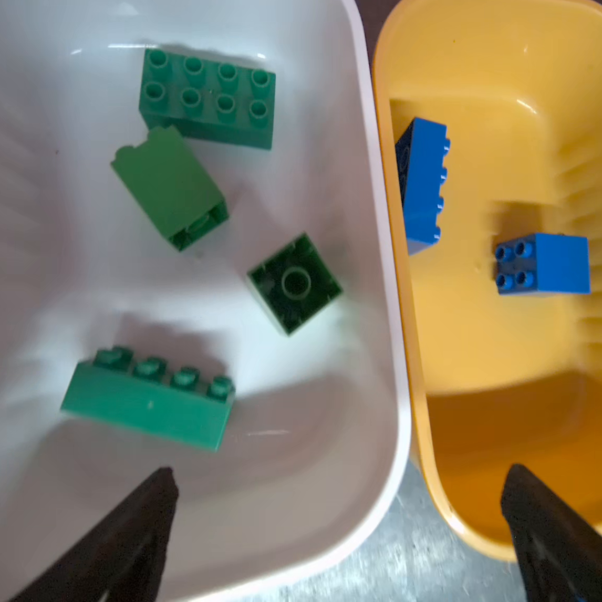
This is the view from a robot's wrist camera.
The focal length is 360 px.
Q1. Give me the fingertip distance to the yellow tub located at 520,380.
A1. 177 mm away.

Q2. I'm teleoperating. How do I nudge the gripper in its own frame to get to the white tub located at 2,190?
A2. Move 136 mm to the left, 55 mm up and 87 mm forward.

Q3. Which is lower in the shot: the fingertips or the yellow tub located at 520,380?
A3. In the shot, the fingertips appear lower than the yellow tub located at 520,380.

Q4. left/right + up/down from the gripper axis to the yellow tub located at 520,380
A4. The alignment correction needed for the yellow tub located at 520,380 in gripper coordinates is 118 mm to the right and 65 mm down.

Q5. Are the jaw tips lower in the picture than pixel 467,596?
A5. No.

